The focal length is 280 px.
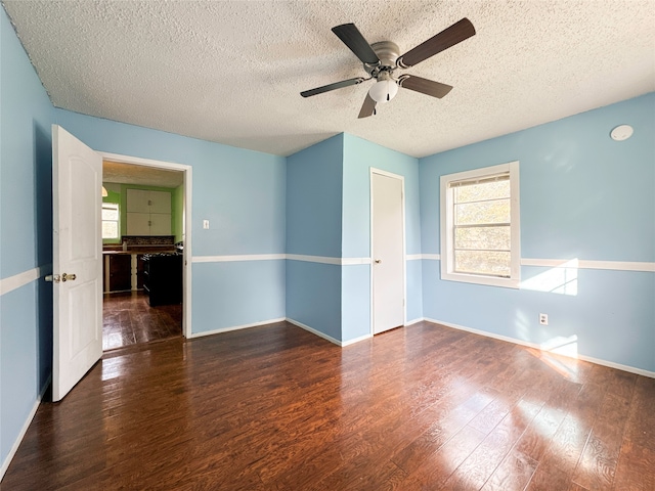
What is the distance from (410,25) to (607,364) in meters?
3.35

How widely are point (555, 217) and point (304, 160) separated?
2965mm

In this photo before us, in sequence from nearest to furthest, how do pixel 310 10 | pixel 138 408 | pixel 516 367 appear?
pixel 310 10 → pixel 138 408 → pixel 516 367

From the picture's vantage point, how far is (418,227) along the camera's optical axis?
13.6 ft

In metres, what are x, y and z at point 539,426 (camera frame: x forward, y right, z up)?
(1.77, 1.36, -1.15)

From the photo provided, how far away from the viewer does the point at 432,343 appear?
3.21 metres

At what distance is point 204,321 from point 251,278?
78 cm

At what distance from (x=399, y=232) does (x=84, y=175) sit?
3.46 m

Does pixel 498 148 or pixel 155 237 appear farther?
pixel 155 237

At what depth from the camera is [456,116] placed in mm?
2766

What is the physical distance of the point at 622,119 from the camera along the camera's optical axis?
2498mm

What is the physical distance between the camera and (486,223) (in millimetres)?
3520

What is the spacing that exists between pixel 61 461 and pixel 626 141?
15.4ft

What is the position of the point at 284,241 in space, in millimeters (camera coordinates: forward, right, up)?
(4133, -649, 53)

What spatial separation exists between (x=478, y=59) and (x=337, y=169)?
1.67 meters

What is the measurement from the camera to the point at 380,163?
3592 mm

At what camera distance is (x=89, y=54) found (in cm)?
186

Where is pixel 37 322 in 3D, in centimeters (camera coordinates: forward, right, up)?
(199, -209, -56)

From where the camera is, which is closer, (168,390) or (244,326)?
(168,390)

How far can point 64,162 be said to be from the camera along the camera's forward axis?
2.11m

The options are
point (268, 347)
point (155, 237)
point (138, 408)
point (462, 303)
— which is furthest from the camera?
point (155, 237)

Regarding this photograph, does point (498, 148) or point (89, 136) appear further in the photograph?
point (498, 148)

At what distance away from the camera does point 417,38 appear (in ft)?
5.57
